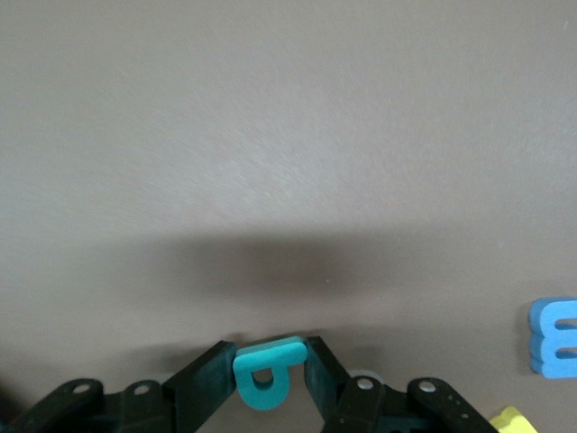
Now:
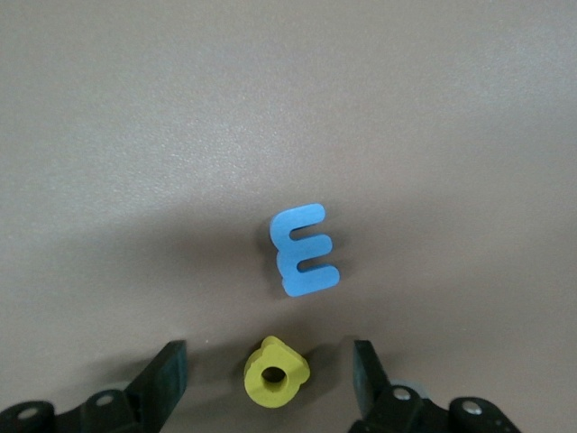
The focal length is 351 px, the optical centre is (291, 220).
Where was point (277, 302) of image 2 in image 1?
[524, 379]
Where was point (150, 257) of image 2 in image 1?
[429, 318]
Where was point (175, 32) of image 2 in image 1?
[489, 133]
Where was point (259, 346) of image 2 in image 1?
[500, 415]
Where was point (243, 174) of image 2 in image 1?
[519, 262]
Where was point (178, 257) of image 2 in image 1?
[451, 322]
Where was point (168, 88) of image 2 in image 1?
[473, 179]
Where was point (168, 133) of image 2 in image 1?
[466, 216]
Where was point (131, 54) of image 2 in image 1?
[450, 147]
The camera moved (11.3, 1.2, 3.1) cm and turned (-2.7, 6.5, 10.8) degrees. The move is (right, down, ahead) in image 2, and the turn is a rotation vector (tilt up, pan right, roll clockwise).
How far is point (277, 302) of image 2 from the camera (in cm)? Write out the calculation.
Match in image 1: (524, 379)
Lens distortion: small
With the camera's turn undone = (524, 379) rotated by (2.7, -6.5, -10.8) degrees = (489, 311)
Parallax in x = 489 − 277 = 212 px
Pixels from centre = 489 − 291 = 198 px
Depth = (focal length × move right − pixels from centre × move ahead) / parallax = (351 × 11.3 − 198 × 3.1) / 212 = (3966.3 − 613.8) / 212 = 3352.5 / 212 = 15.8 cm
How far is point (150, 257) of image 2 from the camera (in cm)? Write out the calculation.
Match in image 1: (429, 318)
Lens distortion: small
With the camera's turn undone = (429, 318) rotated by (2.7, -6.5, -10.8) degrees = (397, 275)
Parallax in x = 397 − 150 = 247 px
Pixels from centre = 397 − 291 = 106 px
Depth = (focal length × move right − pixels from centre × move ahead) / parallax = (351 × 11.3 − 106 × 3.1) / 247 = (3966.3 − 328.6) / 247 = 3637.7 / 247 = 14.7 cm
